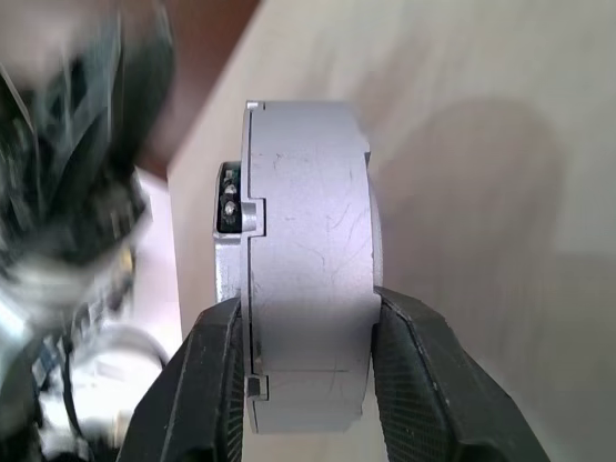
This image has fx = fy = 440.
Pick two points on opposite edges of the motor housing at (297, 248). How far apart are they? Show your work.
Actual size ~ 8.5 cm
Edges: (297, 101), (297, 432)
Size in the image = 432 - 101 = 331 px
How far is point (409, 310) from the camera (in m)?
0.079
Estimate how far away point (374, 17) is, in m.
0.231
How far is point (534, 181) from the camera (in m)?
0.116
